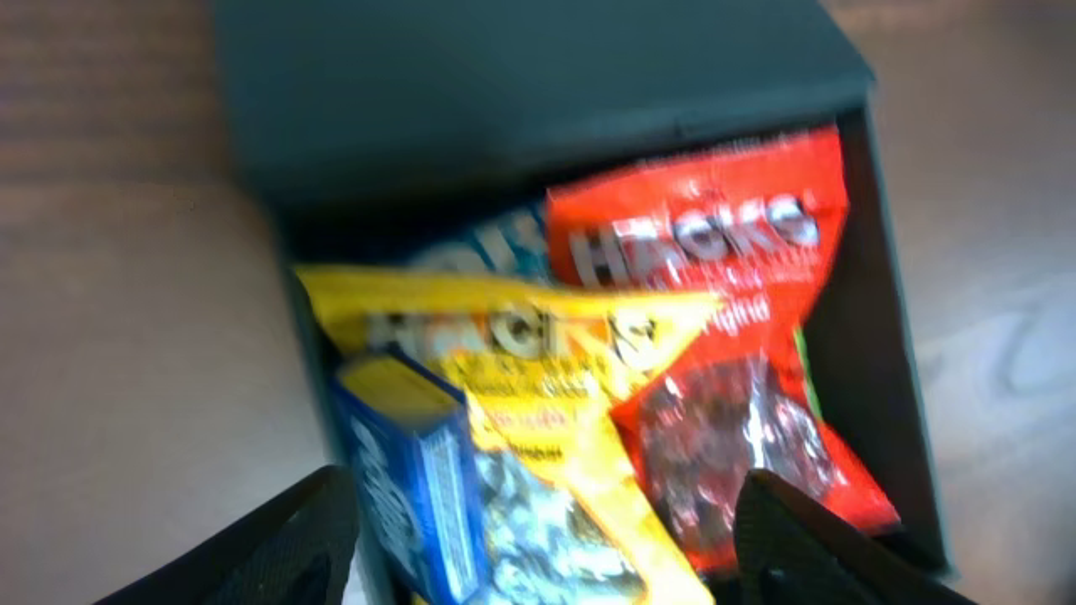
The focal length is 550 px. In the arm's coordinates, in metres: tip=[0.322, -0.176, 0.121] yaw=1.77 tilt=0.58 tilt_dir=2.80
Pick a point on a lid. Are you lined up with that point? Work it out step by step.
Lid: at (397, 98)
Going straight down, the gripper lands at: (434, 396)
Gap right in the image ≈ -0.022 m
Gap up in the image ≈ 0.087 m
Image right, in the arm's axes = (cos(yaw), sin(yaw)) = (cos(1.77), sin(1.77)) = (-0.198, 0.980)
Image up, in the arm's axes = (-sin(yaw), cos(yaw)) = (-0.980, -0.198)
Move = gap right · image right + gap up · image up = -0.022 · (-0.198, 0.980) + 0.087 · (-0.980, -0.198) = (-0.081, -0.039) m
Target = tip + move = (0.322, -0.176) + (-0.081, -0.039) = (0.241, -0.215) m
Distance to move = √((-0.081)² + (-0.039)²) = 0.090 m
Lined up (within 0.02 m)? 0.090 ≥ 0.02, so no
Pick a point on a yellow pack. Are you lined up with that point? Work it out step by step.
Yellow pack: at (547, 352)
Going straight down, the gripper lands at: (434, 396)
Gap right in the image ≈ 0.024 m
Gap up in the image ≈ 0.022 m
Image right, in the arm's axes = (cos(yaw), sin(yaw)) = (cos(1.77), sin(1.77)) = (-0.198, 0.980)
Image up, in the arm's axes = (-sin(yaw), cos(yaw)) = (-0.980, -0.198)
Move = gap right · image right + gap up · image up = 0.024 · (-0.198, 0.980) + 0.022 · (-0.980, -0.198) = (-0.026, 0.019) m
Target = tip + move = (0.322, -0.176) + (-0.026, 0.019) = (0.296, -0.157) m
Distance to move = √((-0.026)² + 0.019²) = 0.032 m
Lined up (within 0.02 m)? 0.032 ≥ 0.02, so no
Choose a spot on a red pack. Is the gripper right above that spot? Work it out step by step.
Red pack: at (718, 220)
Going straight down, the gripper lands at: (434, 396)
Gap right in the image ≈ 0.087 m
Gap up in the image ≈ 0.066 m
Image right, in the arm's axes = (cos(yaw), sin(yaw)) = (cos(1.77), sin(1.77)) = (-0.198, 0.980)
Image up, in the arm's axes = (-sin(yaw), cos(yaw)) = (-0.980, -0.198)
Move = gap right · image right + gap up · image up = 0.087 · (-0.198, 0.980) + 0.066 · (-0.980, -0.198) = (-0.082, 0.072) m
Target = tip + move = (0.322, -0.176) + (-0.082, 0.072) = (0.240, -0.104) m
Distance to move = √((-0.082)² + 0.072²) = 0.109 m
Lined up (within 0.02 m)? 0.109 ≥ 0.02, so no
